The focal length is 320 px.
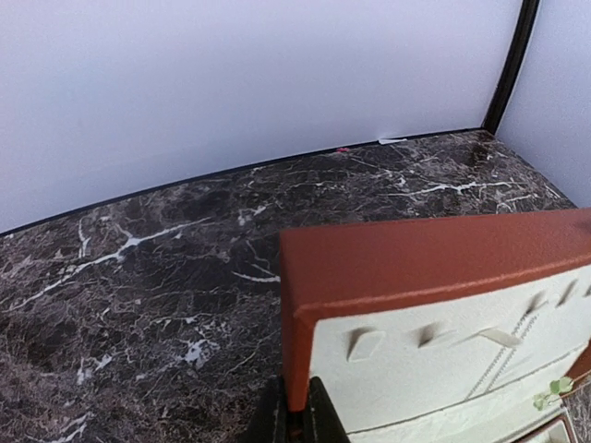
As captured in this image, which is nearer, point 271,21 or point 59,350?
point 59,350

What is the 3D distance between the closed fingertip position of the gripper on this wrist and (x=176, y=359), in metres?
0.201

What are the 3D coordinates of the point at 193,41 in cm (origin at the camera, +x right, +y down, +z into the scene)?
(-11.4, -21.9, 33.0)

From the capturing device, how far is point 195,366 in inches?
9.84

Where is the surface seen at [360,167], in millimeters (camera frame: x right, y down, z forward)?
(112, -84, 471)

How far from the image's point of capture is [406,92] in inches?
20.26

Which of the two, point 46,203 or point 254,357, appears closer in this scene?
point 254,357

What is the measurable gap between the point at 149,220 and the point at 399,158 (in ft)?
1.295

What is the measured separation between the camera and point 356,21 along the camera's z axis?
0.388 m

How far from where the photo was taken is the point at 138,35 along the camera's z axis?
11.66 inches

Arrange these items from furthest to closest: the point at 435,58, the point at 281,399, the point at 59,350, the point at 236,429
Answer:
the point at 435,58 > the point at 59,350 > the point at 236,429 > the point at 281,399

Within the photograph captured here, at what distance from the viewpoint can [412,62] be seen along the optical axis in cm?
47.2

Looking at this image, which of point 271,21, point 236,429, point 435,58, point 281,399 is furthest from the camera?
point 435,58

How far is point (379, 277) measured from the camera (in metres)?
0.062

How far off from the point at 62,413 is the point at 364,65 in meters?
0.583

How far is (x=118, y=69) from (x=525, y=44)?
31.57 inches

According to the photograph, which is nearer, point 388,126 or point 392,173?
point 392,173

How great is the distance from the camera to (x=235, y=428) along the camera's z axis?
0.214m

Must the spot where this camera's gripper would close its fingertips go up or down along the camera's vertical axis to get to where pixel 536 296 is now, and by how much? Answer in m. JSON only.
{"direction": "up", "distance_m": 0.025}

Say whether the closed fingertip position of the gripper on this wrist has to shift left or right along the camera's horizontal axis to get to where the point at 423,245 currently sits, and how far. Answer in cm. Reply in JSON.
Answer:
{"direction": "right", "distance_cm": 3.0}

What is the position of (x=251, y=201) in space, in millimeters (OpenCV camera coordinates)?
(-46, -27, 404)

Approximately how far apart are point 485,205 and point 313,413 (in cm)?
47.0

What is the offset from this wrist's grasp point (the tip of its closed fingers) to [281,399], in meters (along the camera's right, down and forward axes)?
(-0.004, -0.007, -0.016)

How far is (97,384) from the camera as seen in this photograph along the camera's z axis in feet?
0.738

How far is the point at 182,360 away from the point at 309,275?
0.242m

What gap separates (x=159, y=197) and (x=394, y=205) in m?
0.319

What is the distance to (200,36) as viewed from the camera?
0.329 meters
